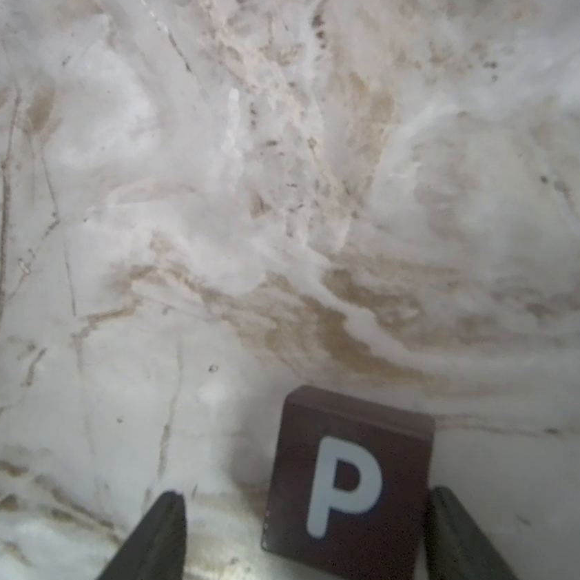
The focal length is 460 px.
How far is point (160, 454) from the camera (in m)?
0.116
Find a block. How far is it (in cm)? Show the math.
Pixel: (348, 485)
Opposite edges: (271, 477), (425, 505)
Size in pixels = √((425 − 271)² + (505 − 477)²) = 157 px
Real size ≈ 2.9 cm
Distance = focal length × real size ÷ size in pixels = 460 × 2.9 ÷ 157 = 8.5 cm
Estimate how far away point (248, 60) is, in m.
0.120
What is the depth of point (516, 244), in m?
0.099
